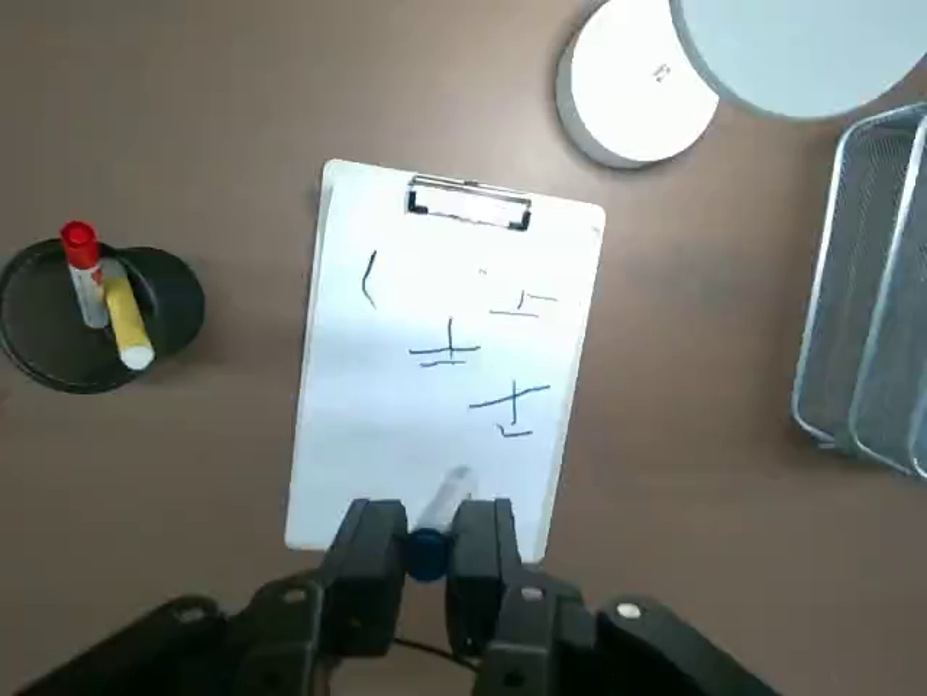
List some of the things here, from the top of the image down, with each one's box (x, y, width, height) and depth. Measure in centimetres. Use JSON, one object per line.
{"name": "white round lamp base", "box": [556, 0, 162, 168], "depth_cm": 40.3}
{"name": "metal mesh basket", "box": [792, 103, 135, 373], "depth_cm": 39.8}
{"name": "white clipboard", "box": [285, 161, 320, 402], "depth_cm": 44.3}
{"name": "red marker", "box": [61, 222, 49, 107], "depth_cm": 28.3}
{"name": "black round holder", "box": [0, 239, 204, 155], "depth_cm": 33.3}
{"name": "yellow cylinder", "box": [101, 258, 54, 113], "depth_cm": 30.8}

